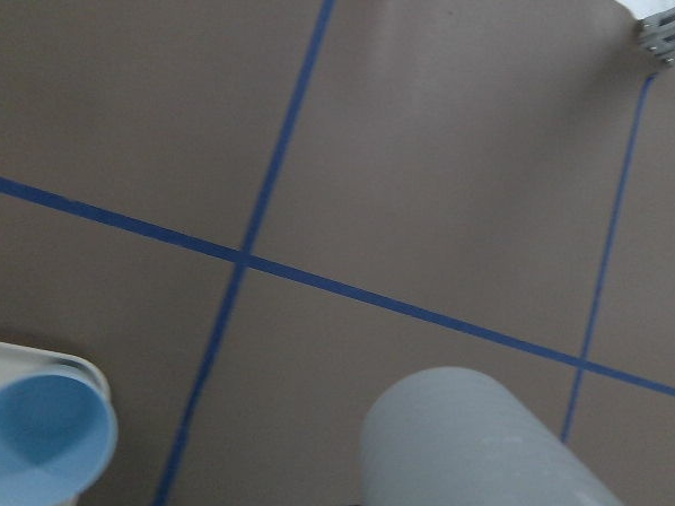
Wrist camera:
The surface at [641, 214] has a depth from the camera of 24 in.
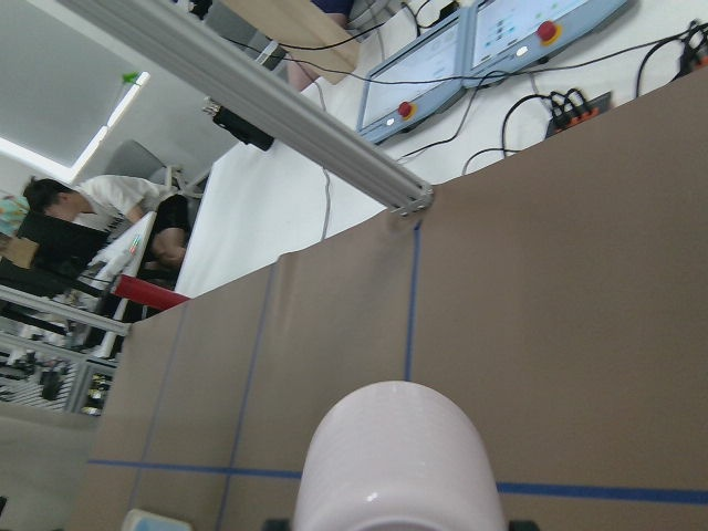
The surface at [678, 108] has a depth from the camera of 20 in.
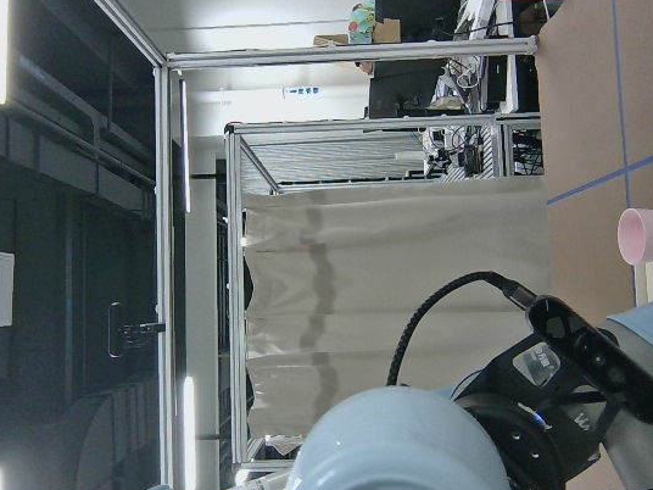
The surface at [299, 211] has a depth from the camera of 77 in.
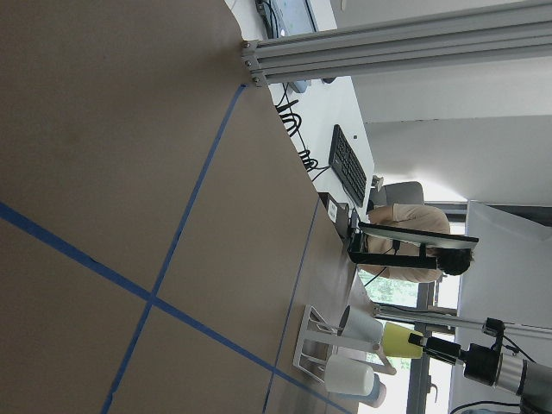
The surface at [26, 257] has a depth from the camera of 13 in.
